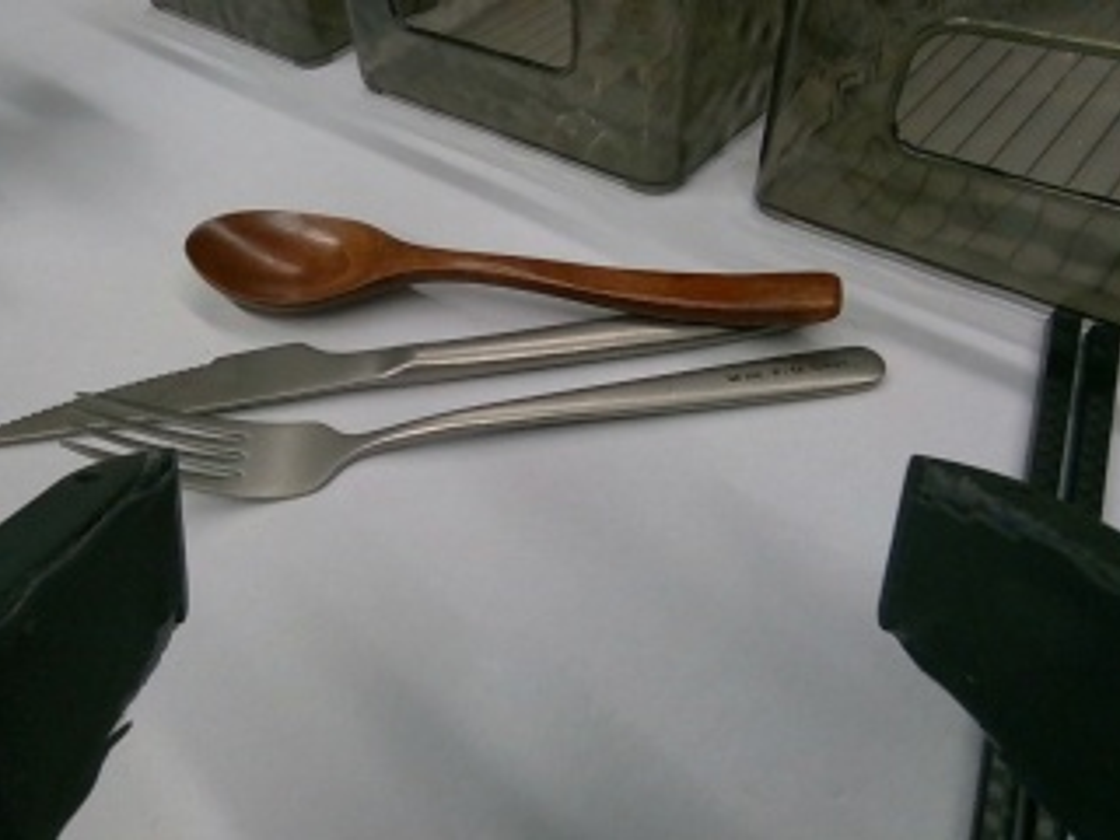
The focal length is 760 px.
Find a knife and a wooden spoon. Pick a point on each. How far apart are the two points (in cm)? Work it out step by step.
Knife: at (292, 372), depth ≈ 20.4 cm
Wooden spoon: at (288, 260), depth ≈ 22.2 cm
Offset in the image plane ≈ 3.4 cm
Depth offset = 22.2 - 20.4 = 1.8 cm
Total distance = √(offset in the image plane² + depth offset²) = √(3.4² + 1.8²) = 3.8 cm
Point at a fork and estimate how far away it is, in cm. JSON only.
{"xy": [250, 460], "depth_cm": 18.9}
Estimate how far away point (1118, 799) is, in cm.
6.2
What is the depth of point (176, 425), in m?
0.199
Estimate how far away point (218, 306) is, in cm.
23.4
